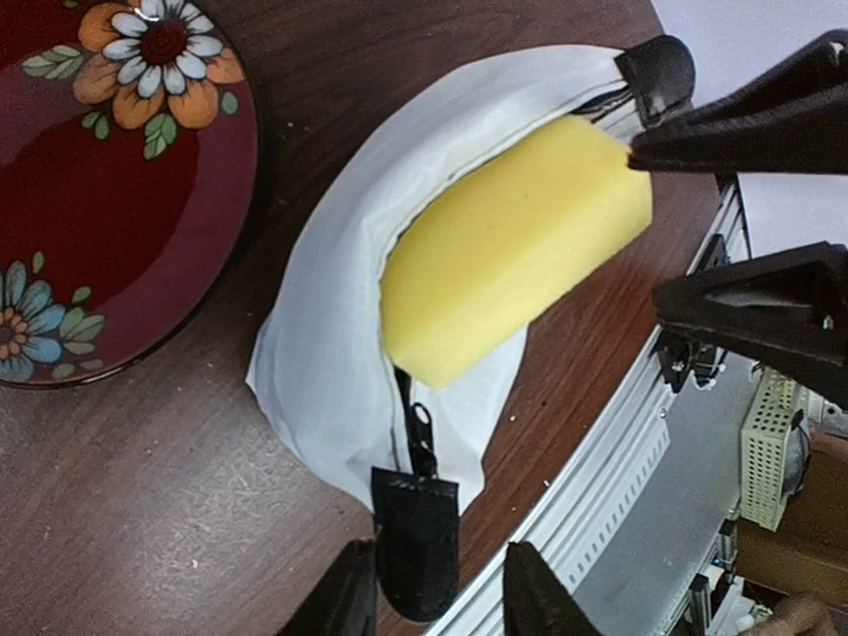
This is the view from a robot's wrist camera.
Which of the white pouch or the yellow block near [528, 224] survives longer if the picture is cropped upward from its bottom? The yellow block.
Were the yellow block near [528, 224] swapped with the white pouch, would the yellow block near [528, 224] move toward the right side of the frame? No.
Suppose the yellow block near [528, 224] got nudged directly away from the white pouch. Would it move to the left or right in the image? Right.
Turn the image a quarter turn counterclockwise. Which of the white pouch or the yellow block near [528, 224] would then be further left? The yellow block.
